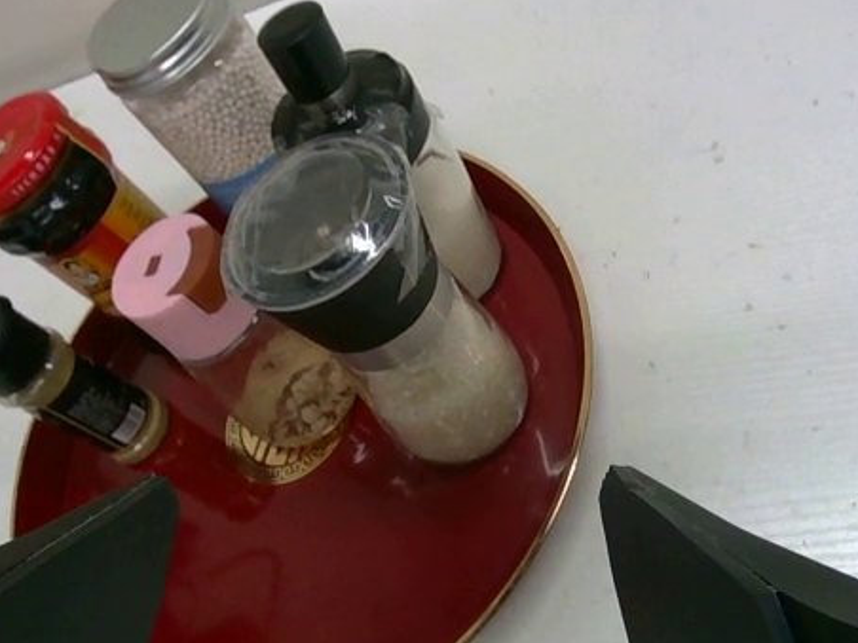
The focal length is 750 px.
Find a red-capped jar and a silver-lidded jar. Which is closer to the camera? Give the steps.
Red-capped jar: at (31, 175), depth: about 29.9 cm
Silver-lidded jar: at (173, 48), depth: about 26.4 cm
Compare the depths: 26.4 < 29.9
Closer to the camera: silver-lidded jar
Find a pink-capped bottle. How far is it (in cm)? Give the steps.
Position in the image: (276, 380)
Opposite edges: (135, 239), (327, 431)
Size in the image = sqrt((327 - 135)^2 + (431 - 239)^2) = 272 px
Physical size: about 11.5 cm
Distance = focal length * physical size / size in the image = 750 * 11.5 / 272 = 31.7 cm
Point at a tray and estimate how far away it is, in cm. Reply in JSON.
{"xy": [335, 575], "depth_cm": 31.1}
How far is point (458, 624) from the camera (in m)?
0.278
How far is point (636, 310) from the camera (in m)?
0.314
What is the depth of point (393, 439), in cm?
31.0
